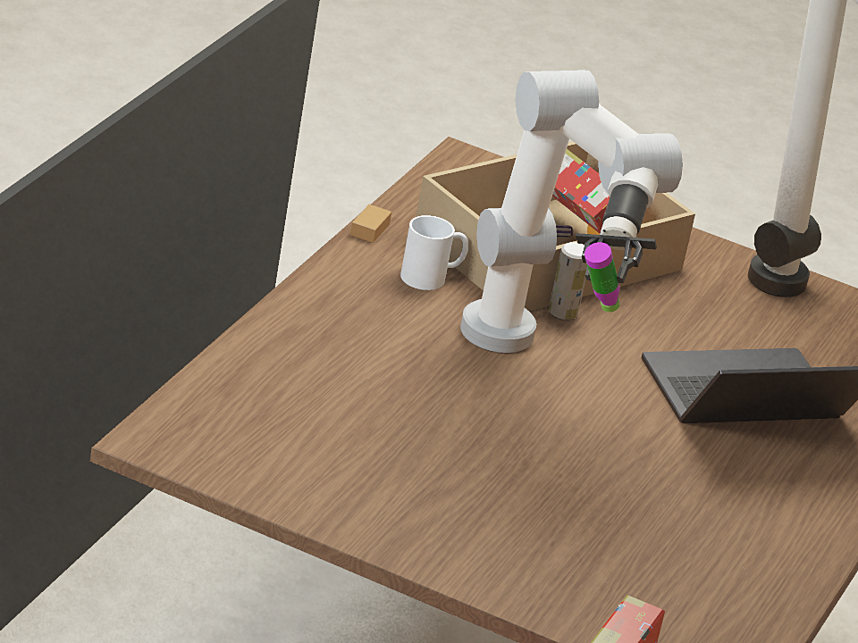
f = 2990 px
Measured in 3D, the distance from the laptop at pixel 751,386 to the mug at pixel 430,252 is 2 feet.
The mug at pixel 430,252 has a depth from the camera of 17 feet.
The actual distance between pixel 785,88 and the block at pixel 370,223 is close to 9 feet.
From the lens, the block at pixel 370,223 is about 18 feet away.
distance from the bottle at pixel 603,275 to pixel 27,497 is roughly 4 feet
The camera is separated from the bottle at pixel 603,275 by 16 feet.
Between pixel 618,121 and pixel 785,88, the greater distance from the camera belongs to pixel 785,88.
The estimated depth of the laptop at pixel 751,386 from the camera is 16 feet.
